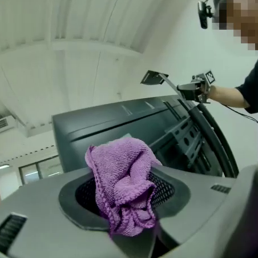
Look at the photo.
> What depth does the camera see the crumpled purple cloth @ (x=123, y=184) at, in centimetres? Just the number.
8.5
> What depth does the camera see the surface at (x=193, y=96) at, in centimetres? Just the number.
33.8
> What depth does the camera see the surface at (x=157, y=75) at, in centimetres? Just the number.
52.6
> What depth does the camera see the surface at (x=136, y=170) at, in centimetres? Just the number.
9.1
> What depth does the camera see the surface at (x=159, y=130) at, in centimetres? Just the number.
33.1
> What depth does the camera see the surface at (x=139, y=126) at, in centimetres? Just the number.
30.8
